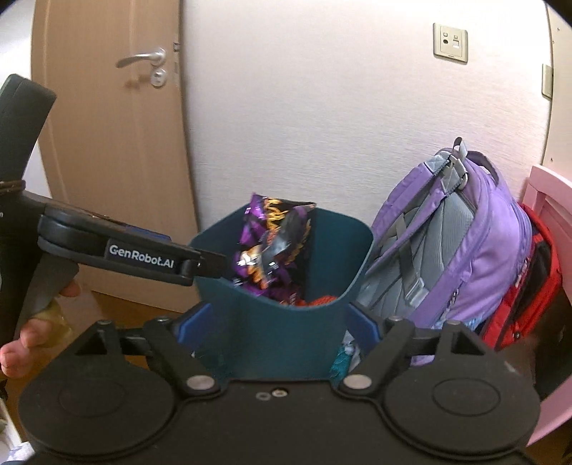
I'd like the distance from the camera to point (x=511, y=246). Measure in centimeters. 27.8 cm
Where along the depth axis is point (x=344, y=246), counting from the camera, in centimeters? 42.3 cm
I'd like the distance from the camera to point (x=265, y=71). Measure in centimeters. 56.2 cm
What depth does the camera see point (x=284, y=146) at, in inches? 25.7 in
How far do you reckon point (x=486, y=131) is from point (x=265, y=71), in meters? 0.548 m
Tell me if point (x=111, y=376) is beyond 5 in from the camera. No
